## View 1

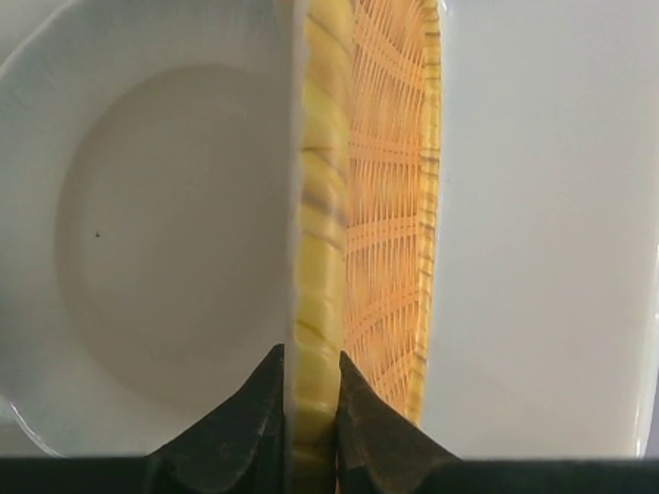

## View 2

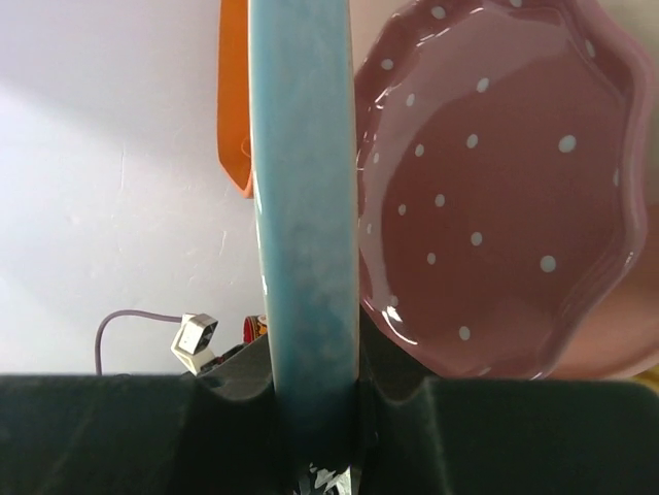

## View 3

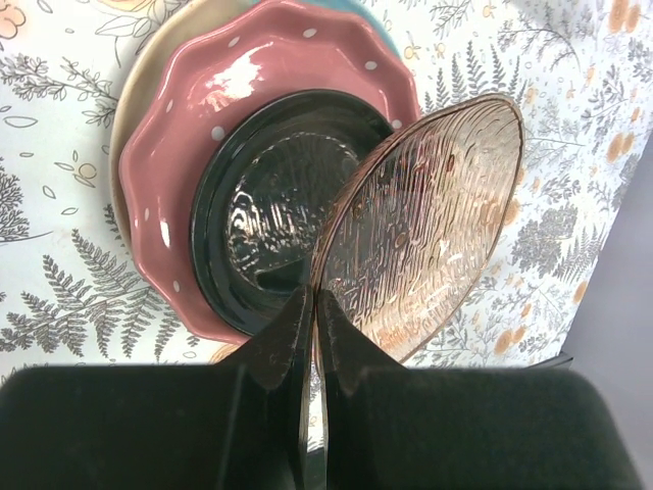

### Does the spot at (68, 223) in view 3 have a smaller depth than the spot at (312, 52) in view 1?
No

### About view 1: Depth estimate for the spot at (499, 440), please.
12.6 in

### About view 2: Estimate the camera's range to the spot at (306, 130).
2.7 in

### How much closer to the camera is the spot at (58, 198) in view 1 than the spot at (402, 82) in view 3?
1.7 in

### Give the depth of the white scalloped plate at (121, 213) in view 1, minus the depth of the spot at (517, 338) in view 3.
-13.8 in

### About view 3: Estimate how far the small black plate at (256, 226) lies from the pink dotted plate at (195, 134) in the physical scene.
2.2 in

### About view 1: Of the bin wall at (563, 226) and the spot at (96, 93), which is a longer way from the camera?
The bin wall at (563, 226)

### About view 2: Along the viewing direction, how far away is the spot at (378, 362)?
3.3 in

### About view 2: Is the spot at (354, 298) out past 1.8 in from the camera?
Yes

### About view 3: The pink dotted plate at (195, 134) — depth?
7.7 in

